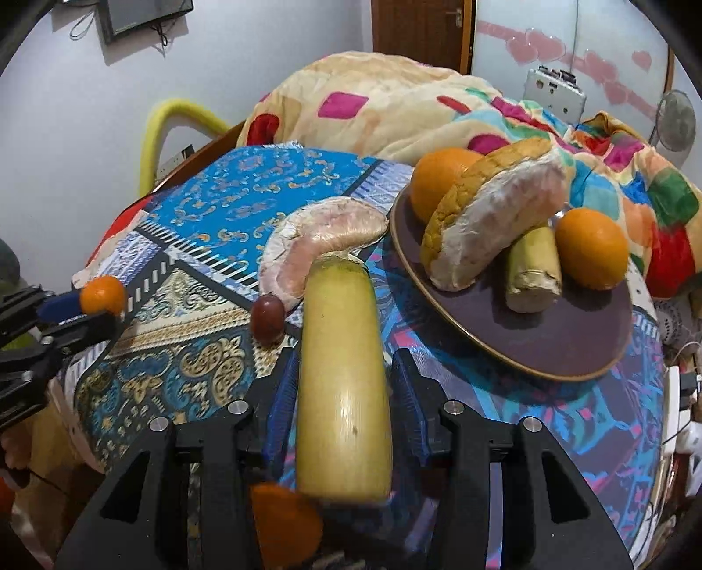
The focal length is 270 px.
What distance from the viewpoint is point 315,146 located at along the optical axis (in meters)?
0.459

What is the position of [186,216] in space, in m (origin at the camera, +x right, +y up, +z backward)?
(-0.149, 0.070, -0.220)

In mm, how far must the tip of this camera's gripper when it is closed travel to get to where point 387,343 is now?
25

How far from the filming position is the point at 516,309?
124 millimetres

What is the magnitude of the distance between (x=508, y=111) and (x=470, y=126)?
1.556 feet

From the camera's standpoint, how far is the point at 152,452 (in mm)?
51

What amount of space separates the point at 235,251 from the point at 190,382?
0.324 ft

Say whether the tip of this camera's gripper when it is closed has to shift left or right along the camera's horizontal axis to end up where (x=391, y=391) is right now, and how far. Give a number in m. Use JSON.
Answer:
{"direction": "right", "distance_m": 0.021}

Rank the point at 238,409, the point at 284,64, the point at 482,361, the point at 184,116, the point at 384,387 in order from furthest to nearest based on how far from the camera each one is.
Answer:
the point at 284,64 > the point at 184,116 > the point at 482,361 > the point at 384,387 > the point at 238,409

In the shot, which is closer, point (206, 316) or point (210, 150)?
point (206, 316)

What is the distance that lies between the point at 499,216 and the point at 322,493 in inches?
5.26

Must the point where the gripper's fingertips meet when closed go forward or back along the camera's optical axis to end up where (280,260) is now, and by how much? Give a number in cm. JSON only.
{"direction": "forward", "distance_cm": 2.4}

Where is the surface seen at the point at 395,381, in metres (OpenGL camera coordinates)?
(0.022, -0.037, -0.106)

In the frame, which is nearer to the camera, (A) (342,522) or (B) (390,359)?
(A) (342,522)

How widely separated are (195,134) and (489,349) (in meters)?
1.410

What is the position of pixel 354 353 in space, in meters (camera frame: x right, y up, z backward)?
(0.004, -0.025, -0.104)

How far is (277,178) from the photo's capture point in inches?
9.53

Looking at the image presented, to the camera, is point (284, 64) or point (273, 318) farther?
point (284, 64)

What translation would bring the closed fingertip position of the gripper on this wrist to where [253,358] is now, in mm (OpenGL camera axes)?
(-48, 1, -5)

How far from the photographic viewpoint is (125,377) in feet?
0.410

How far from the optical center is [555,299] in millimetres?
112

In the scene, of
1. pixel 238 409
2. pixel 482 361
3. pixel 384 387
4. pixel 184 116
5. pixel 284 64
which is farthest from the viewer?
pixel 284 64

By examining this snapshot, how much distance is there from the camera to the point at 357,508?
87 millimetres

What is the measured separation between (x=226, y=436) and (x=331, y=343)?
2.20 inches

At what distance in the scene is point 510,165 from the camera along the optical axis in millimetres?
98

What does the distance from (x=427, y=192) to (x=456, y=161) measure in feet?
0.089

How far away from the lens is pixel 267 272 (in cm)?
15.0
